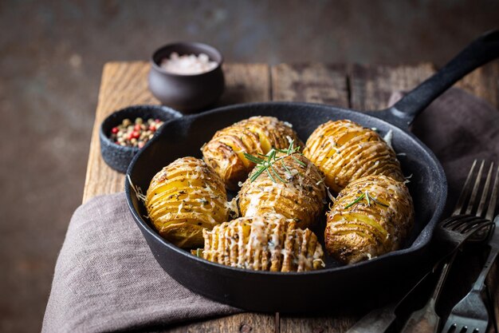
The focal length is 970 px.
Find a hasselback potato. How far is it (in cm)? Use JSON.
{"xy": [263, 244], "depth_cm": 64.9}
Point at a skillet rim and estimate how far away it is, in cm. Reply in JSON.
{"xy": [308, 273], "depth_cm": 63.0}
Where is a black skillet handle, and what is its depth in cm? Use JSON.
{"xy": [444, 79], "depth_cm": 83.6}
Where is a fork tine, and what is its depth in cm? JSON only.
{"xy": [475, 189], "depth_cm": 79.7}
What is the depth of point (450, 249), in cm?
71.8
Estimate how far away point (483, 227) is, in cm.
74.4
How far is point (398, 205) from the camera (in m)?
0.687
